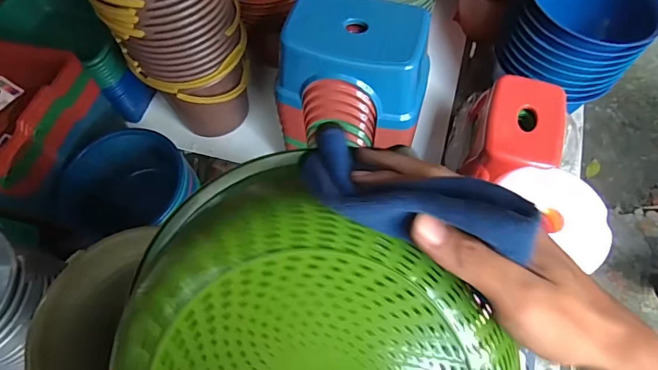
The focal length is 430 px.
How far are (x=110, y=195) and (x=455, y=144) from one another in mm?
797

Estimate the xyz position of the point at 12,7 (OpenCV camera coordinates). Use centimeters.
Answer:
(-79.5, -44.5, 107.9)

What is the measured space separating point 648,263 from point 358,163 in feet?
5.319

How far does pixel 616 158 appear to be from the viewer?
155.8 cm

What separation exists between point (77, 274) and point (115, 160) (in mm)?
454

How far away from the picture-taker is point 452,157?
1012 mm

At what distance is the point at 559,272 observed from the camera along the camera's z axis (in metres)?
0.223

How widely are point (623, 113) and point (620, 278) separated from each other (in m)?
0.692

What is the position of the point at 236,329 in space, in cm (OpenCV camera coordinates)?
(-5.4, 8.4, 24.9)

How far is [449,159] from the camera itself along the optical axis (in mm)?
1017

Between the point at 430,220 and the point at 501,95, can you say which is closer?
the point at 430,220

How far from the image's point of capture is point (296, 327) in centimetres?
24.7

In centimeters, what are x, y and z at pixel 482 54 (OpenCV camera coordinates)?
(44.8, -38.0, 125.4)

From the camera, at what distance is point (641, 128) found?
166.1cm

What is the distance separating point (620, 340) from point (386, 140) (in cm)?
72.5

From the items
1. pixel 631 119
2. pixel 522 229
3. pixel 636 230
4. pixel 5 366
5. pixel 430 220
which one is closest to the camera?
pixel 522 229

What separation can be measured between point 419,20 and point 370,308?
2.047ft

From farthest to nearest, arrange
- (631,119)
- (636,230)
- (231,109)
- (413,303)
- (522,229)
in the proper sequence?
(631,119), (636,230), (231,109), (413,303), (522,229)

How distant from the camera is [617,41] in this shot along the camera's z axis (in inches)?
34.24

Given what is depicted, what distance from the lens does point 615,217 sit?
1533 millimetres

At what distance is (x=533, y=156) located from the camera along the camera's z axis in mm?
839

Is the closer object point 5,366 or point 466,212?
point 466,212

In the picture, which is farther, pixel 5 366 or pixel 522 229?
pixel 5 366
